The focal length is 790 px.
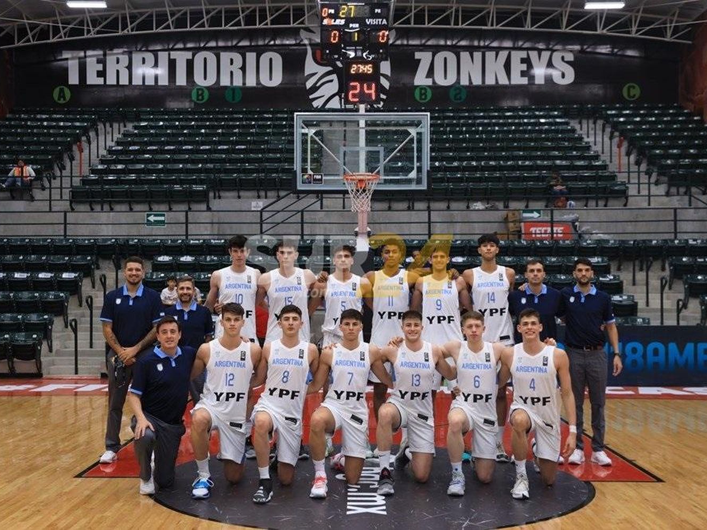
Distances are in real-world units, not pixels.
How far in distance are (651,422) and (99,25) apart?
896 inches

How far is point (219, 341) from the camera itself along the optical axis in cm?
632

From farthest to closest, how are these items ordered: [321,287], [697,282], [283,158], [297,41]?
[297,41] → [283,158] → [697,282] → [321,287]

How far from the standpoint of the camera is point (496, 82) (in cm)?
2654

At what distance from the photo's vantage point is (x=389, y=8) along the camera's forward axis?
47.2 ft

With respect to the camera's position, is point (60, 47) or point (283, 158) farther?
point (60, 47)

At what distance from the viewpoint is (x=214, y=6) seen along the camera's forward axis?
24.8 metres

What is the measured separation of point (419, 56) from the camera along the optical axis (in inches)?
1046

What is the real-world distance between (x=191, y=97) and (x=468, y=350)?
2222 cm

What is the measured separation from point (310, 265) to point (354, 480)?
315 inches

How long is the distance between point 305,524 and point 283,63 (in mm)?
23114

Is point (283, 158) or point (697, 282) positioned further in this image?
point (283, 158)

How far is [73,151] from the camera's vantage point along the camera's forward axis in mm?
22750

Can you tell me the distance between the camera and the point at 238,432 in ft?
20.0

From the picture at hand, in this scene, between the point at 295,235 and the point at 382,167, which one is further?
the point at 295,235

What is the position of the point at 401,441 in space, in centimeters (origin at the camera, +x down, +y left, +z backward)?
(165, -44, -733)

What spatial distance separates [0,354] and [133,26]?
16376mm

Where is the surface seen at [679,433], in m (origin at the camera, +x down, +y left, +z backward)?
(1.77, -3.43, -8.28)

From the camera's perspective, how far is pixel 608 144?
22.8m

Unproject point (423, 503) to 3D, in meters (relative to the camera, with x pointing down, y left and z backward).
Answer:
(1.71, -0.50, -5.63)

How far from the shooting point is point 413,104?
86.8ft

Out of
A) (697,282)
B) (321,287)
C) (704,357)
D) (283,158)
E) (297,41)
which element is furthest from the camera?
(297,41)

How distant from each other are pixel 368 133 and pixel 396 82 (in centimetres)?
1339
